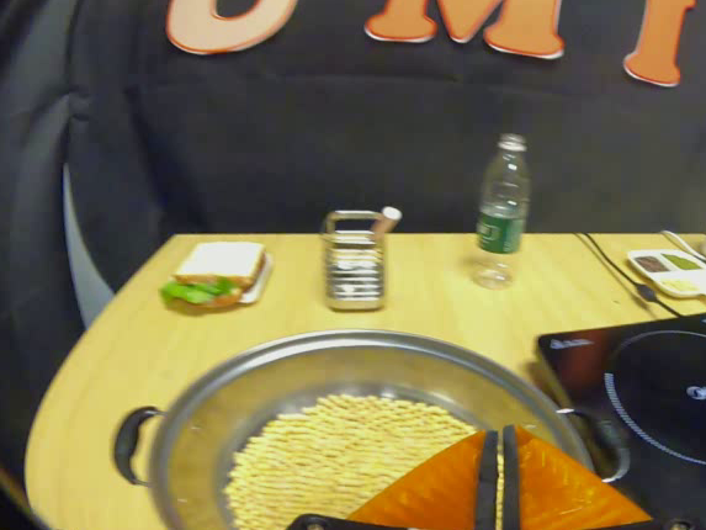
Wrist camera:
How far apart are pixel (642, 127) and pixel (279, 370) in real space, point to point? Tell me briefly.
Measured in 3D, the distance from pixel (642, 127) to pixel (279, 370) is 86.6 centimeters.
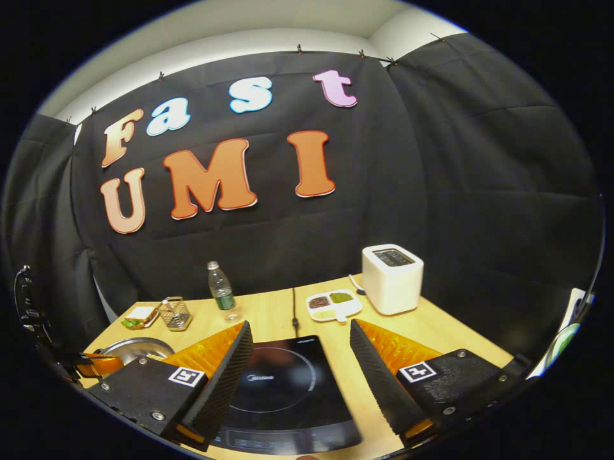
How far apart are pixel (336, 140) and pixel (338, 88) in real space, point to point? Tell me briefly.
Measured in 3D, the distance from pixel (336, 140) to pixel (338, 88) is 35.6 centimeters.
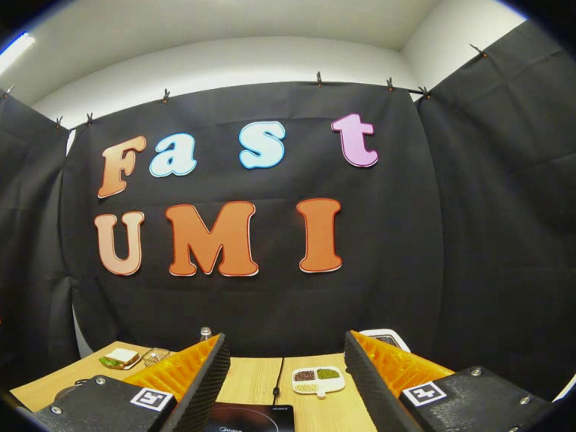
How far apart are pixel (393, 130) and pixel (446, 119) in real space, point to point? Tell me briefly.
Measured in 3D, the distance from pixel (393, 130) to pixel (446, 119) is 33.4 centimeters.
